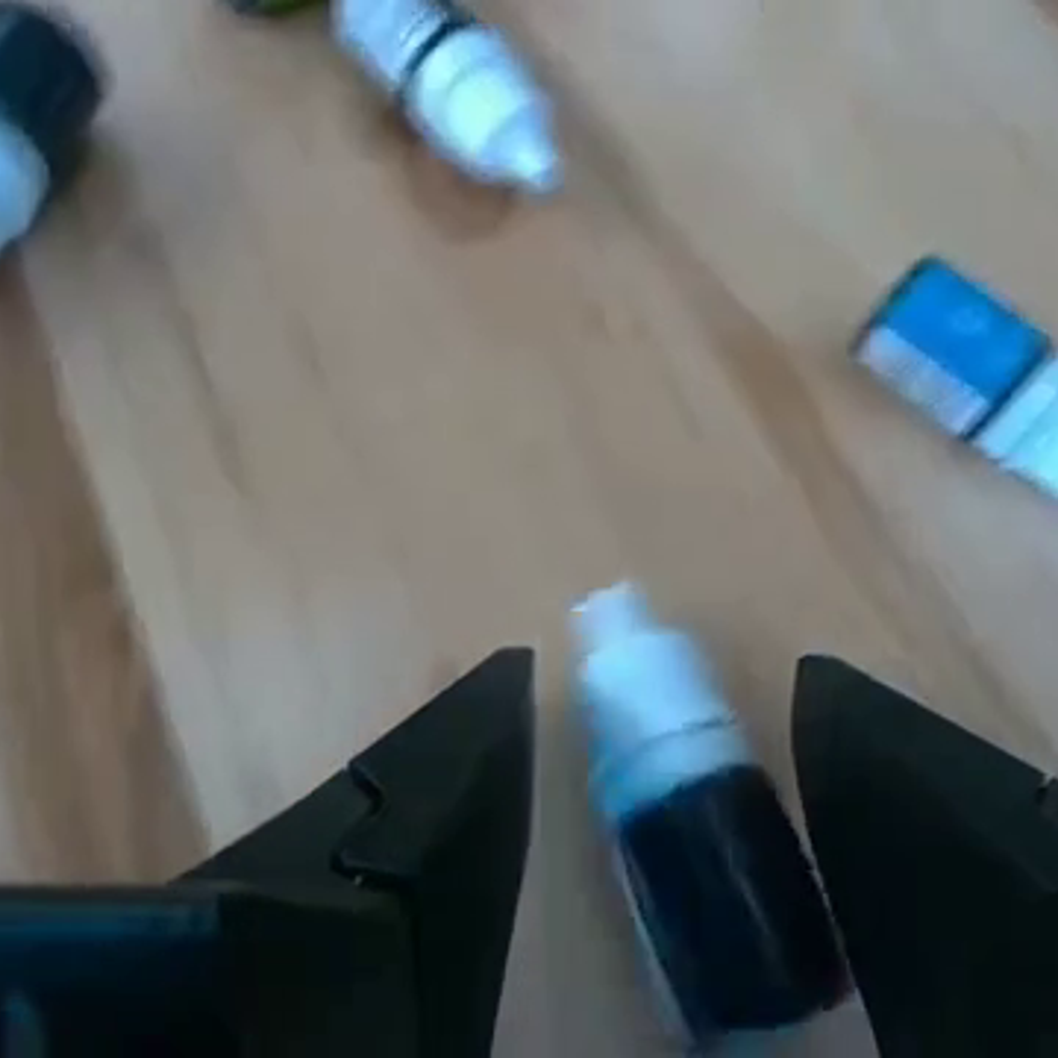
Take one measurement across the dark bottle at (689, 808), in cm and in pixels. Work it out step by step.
True size ≈ 1.7 cm
Opposite edges: (608, 837), (769, 781)
Size in the image = √((769 − 608)² + (837 − 781)²) = 170 px
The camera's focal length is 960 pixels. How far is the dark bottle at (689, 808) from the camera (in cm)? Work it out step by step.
Depth = focal length × true size / size in the image = 960 × 1.7 / 170 = 9.6 cm
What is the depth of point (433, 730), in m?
0.082
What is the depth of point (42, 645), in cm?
10.8
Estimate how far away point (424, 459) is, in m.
0.129
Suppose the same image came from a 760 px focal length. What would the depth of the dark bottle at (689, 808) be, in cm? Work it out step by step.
Depth = focal length × true size / size in the image = 760 × 1.7 / 170 = 7.6 cm
